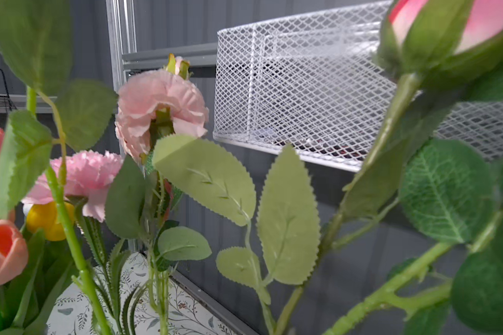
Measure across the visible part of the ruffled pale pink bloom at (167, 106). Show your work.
Real span ≈ 7.2 cm
Opposite edges: (115, 125), (201, 94)
Span in pixels = sqrt((201 - 115)^2 + (125 - 94)^2) = 91 px
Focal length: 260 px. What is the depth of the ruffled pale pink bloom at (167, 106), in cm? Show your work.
Depth = focal length * real span / span in pixels = 260 * 7.2 / 91 = 20.6 cm
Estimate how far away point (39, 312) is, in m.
0.233
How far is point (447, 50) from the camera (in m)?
0.087
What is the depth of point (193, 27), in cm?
46.0
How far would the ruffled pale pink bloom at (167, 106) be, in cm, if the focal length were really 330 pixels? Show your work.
Depth = focal length * real span / span in pixels = 330 * 7.2 / 91 = 26.1 cm
